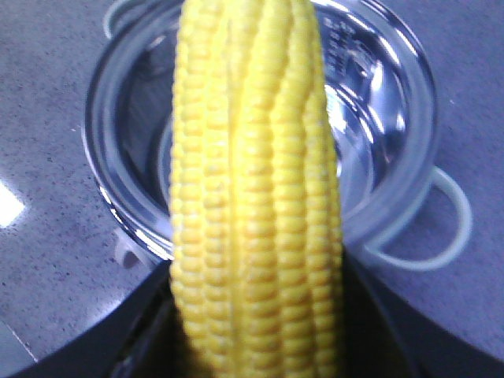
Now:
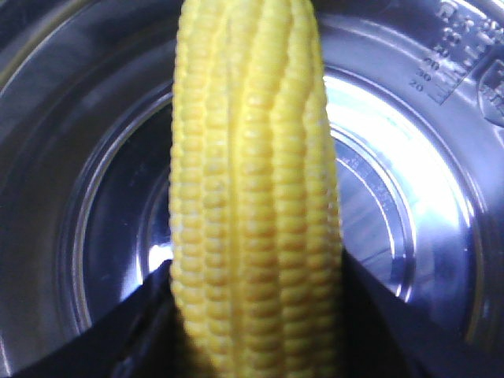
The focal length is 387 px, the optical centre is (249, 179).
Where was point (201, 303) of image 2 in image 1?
moved
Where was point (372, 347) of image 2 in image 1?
on the gripper
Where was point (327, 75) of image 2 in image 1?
hidden
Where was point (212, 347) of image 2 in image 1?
moved
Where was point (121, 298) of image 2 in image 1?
hidden
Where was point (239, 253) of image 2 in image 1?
moved
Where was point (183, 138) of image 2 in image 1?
moved
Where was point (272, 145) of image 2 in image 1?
moved
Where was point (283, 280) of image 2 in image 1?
moved
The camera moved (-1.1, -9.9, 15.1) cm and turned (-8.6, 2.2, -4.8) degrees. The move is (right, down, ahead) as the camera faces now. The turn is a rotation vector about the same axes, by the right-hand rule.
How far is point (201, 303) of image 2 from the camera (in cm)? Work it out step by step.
Match in image 1: it moved, so can't triangulate
Depth ≈ 8.7 cm
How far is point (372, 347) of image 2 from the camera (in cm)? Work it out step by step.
Match in image 1: it moves with the camera, so can't triangulate
Depth ≈ 6.8 cm
